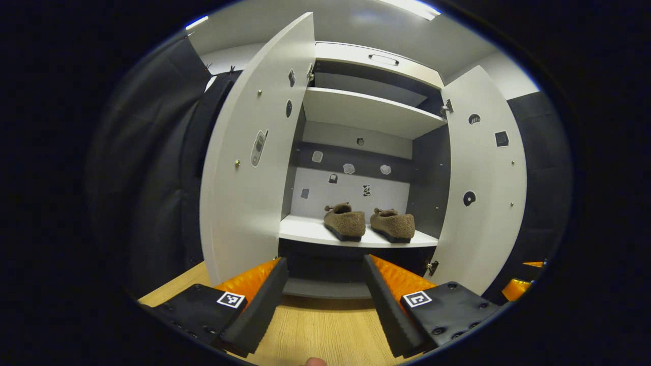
Q: Is the surface at (333, 87) nearer to the camera than the surface at (457, 163), or the other way round? Return JSON.
A: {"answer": "surface at (457, 163)"}
Q: How far off is the open shoe cabinet at pixel (371, 109) from the surface at (429, 177)? Measure in cm. Return JSON.
A: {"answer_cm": 35.6}
Q: please estimate depth for the open shoe cabinet at pixel (371, 109)
Measure in cm. Return JSON.
A: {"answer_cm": 46.9}
Q: How much distance separates the camera from the surface at (429, 177)? Measure in cm. Return JSON.
A: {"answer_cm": 53.1}
Q: The surface at (432, 101) — depth? Measure in cm. Return JSON.
A: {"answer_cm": 46.4}
Q: Is the surface at (323, 240) more in the foreground than the surface at (209, 217)? Return JSON.
A: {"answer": false}
Q: what depth is the surface at (387, 234) at
Measure in cm. Return JSON.
A: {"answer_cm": 41.8}
